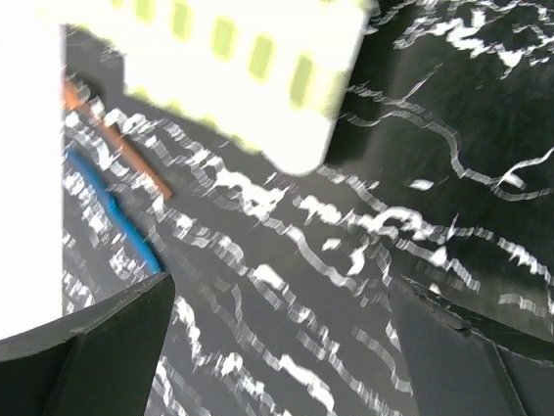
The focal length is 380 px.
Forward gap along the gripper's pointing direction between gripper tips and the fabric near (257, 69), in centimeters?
14.9 centimeters
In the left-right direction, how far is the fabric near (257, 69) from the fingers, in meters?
0.017 meters left
